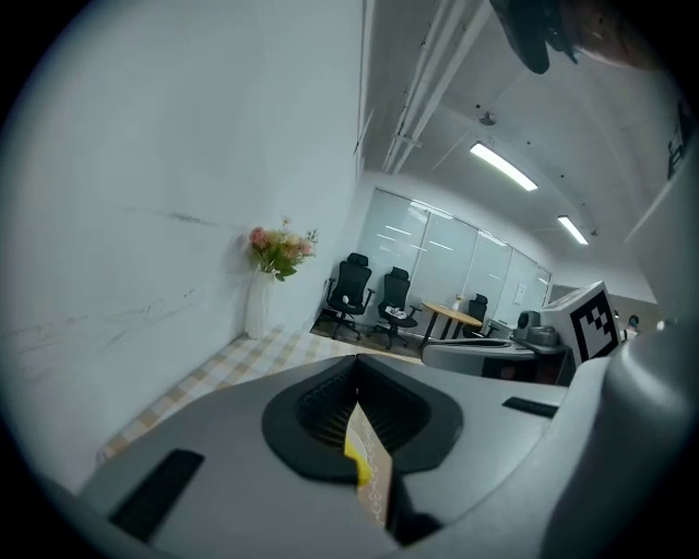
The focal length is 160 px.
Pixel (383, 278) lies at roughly 104 in from the camera.
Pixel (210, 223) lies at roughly 10 in from the camera.
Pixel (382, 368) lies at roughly 3 in from the camera.
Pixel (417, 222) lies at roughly 101 in from the camera.
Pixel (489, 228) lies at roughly 98 in from the camera.
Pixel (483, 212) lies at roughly 97 in from the camera.
